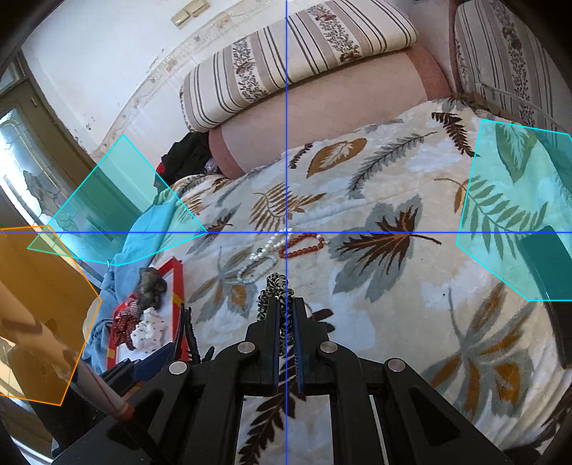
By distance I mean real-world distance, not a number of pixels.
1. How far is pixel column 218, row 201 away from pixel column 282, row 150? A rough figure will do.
24 cm
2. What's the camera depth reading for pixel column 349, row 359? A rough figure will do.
7 cm
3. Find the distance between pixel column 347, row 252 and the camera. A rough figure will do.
28 cm
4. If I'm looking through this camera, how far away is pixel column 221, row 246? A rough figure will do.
42 cm
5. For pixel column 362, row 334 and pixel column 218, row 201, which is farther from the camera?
pixel column 218, row 201
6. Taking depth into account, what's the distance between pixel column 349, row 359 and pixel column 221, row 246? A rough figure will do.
38 cm
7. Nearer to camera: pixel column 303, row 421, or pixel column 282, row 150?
pixel column 303, row 421
